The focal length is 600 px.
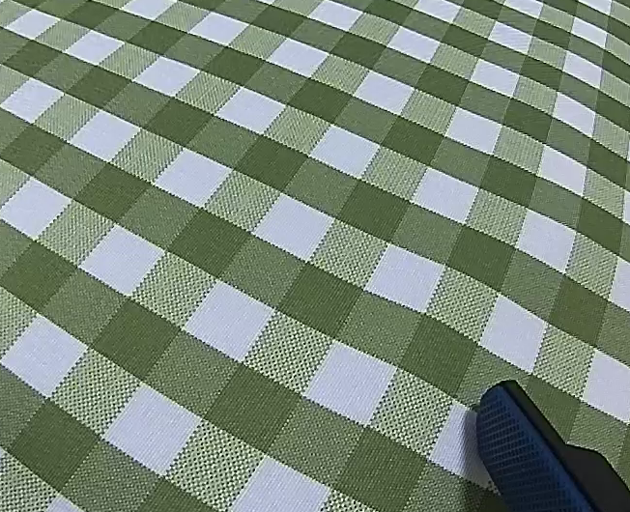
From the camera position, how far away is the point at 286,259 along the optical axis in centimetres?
13.4

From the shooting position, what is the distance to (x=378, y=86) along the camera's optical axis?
0.17 meters

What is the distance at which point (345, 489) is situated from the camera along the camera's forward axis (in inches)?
4.25

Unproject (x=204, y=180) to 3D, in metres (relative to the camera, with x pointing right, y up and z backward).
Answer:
(-0.027, 0.019, -0.144)

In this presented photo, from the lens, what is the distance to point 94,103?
0.15m

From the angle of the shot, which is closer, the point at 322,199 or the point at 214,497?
the point at 214,497

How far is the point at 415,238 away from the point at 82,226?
3.11 inches

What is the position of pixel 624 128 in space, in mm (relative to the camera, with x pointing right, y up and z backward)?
(105, 40, -177)

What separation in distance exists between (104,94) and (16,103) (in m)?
0.03

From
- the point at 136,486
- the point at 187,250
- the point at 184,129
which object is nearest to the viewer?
the point at 136,486

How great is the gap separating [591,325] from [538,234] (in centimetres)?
2.8

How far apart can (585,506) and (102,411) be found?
89mm

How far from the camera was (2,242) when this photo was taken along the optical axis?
4.99 inches

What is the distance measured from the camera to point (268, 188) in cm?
14.5

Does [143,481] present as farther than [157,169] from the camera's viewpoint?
No

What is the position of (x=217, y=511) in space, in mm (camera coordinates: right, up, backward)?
(-17, -48, -102)

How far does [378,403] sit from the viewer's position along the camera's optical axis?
0.388 ft

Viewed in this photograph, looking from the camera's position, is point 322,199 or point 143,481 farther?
point 322,199

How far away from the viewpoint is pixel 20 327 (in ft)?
0.38

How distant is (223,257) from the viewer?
5.23 inches

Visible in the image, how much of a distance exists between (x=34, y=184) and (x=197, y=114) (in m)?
0.05

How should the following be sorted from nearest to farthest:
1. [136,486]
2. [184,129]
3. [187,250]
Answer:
1. [136,486]
2. [187,250]
3. [184,129]

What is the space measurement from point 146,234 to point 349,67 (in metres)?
0.08
